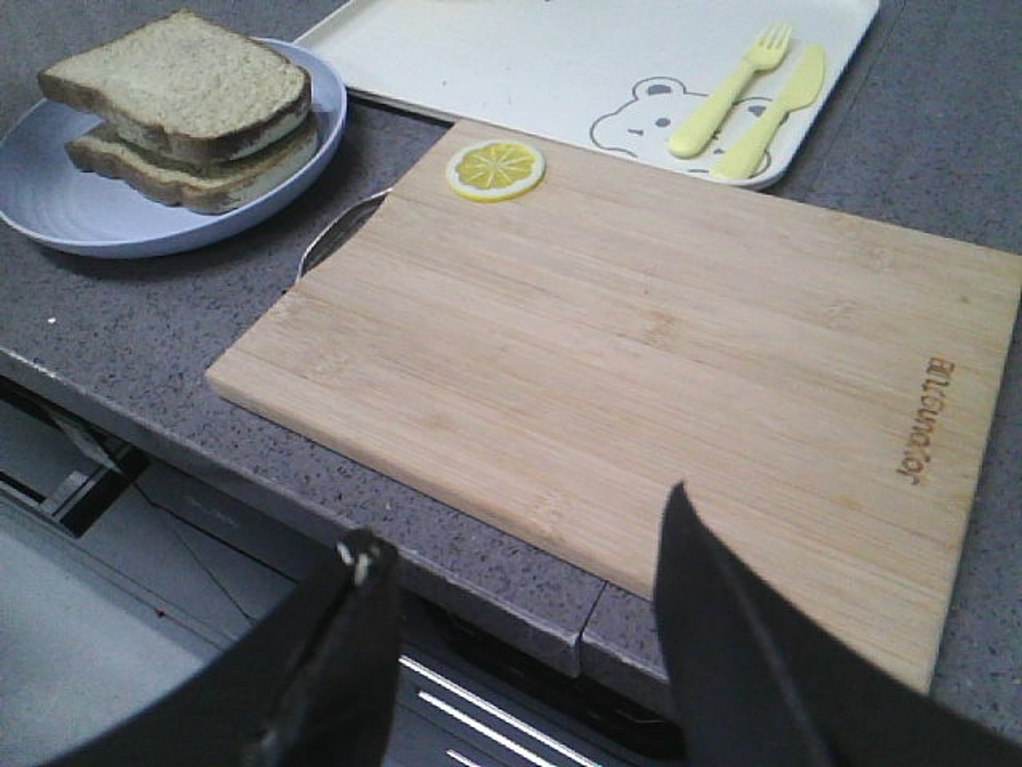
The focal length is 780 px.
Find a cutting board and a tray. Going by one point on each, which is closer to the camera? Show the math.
Cutting board: pixel (609, 336), depth ≈ 37.7 cm
Tray: pixel (601, 75), depth ≈ 55.3 cm
Comparison: 37.7 < 55.3
Answer: cutting board
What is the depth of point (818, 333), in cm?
36.6
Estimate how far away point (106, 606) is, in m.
1.138
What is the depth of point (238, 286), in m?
0.447
